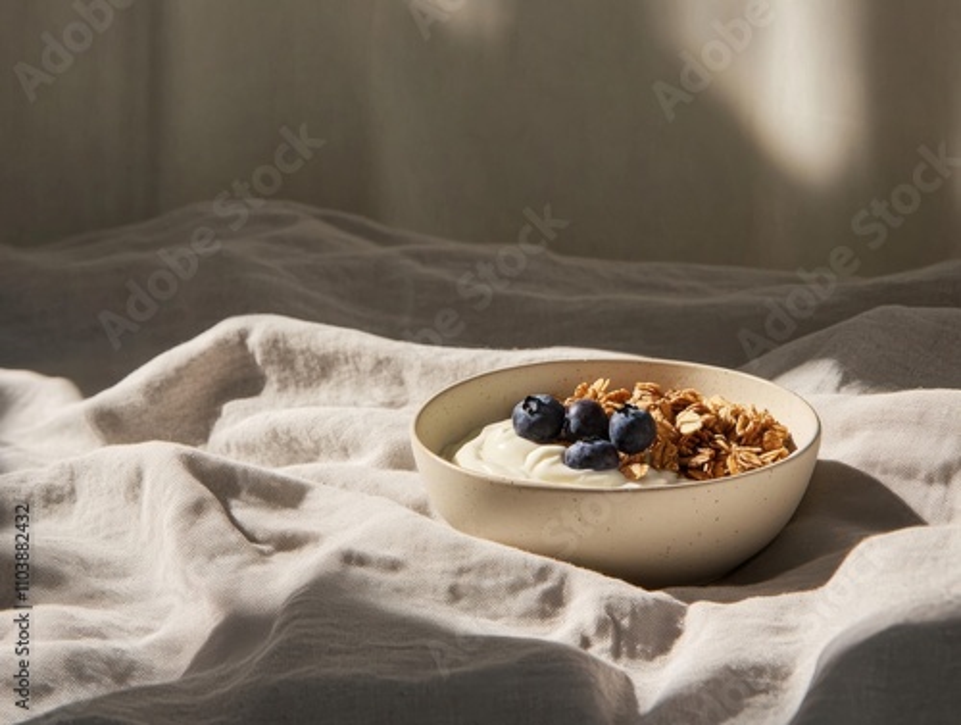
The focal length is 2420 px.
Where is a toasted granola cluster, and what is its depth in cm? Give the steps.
Pixel: (694, 431)
Opposite edges: (566, 400), (788, 454)
Span in the image = sqrt((788 - 566)**2 + (454 - 400)**2) = 228 px
Real span ~ 8.9 cm
Depth = focal length * real span / span in the image = 2420 * 8.9 / 228 = 94.5 cm
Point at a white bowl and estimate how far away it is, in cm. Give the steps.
Pixel: (616, 516)
Opposite edges: (416, 458), (800, 497)
Span in the image = sqrt((800 - 416)**2 + (497 - 458)**2) = 386 px
Real span ~ 14.5 cm
Depth = focal length * real span / span in the image = 2420 * 14.5 / 386 = 90.9 cm
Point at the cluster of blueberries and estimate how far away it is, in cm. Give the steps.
Pixel: (585, 429)
Opposite edges: (512, 418), (652, 441)
Span in the image = sqrt((652 - 512)**2 + (441 - 418)**2) = 142 px
Real span ~ 5.5 cm
Depth = focal length * real span / span in the image = 2420 * 5.5 / 142 = 93.7 cm
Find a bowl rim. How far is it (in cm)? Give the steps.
Pixel: (610, 491)
Opposite edges: (410, 433), (821, 429)
Span in the image = sqrt((821 - 410)**2 + (433 - 429)**2) = 411 px
Real span ~ 15.3 cm
Depth = focal length * real span / span in the image = 2420 * 15.3 / 411 = 90.1 cm
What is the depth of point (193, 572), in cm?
90.5
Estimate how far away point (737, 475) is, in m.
0.894
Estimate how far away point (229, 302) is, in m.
1.205
